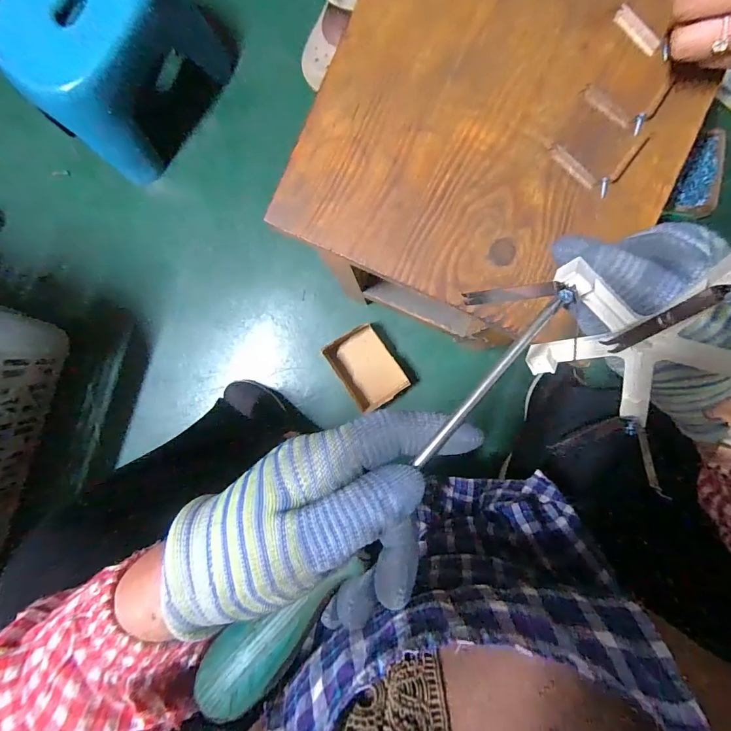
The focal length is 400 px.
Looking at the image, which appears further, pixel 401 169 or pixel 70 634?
pixel 401 169

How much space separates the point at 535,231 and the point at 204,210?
2.174 feet

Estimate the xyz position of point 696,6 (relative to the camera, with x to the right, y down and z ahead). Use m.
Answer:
(0.219, -0.238, 0.264)

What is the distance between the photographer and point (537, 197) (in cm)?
32.2

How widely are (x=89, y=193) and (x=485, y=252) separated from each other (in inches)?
30.69

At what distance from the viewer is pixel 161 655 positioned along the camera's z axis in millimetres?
195

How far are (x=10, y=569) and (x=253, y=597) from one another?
3.030 ft

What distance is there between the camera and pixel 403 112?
1.074 ft

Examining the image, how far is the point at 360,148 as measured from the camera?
0.332m

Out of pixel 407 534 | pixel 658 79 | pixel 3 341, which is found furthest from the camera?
pixel 3 341

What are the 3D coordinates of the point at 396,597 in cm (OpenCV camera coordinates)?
(1.4, 10.6, 18.1)

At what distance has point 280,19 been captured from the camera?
758 millimetres

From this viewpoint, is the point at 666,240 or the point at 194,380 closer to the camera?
the point at 666,240

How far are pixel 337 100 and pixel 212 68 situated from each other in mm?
583

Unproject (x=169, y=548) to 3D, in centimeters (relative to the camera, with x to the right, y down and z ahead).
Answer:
(-8.3, 7.8, 16.9)

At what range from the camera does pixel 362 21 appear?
326 millimetres

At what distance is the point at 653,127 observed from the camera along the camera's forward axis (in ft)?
1.035

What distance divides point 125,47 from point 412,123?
0.614m

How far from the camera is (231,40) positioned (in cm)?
76.2

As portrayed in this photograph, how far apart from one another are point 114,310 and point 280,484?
0.745 metres

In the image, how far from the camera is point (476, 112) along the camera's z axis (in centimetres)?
32.5

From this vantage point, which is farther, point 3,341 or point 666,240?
point 3,341

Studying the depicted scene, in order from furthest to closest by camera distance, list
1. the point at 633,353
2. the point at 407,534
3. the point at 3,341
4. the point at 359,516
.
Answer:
the point at 3,341
the point at 633,353
the point at 407,534
the point at 359,516
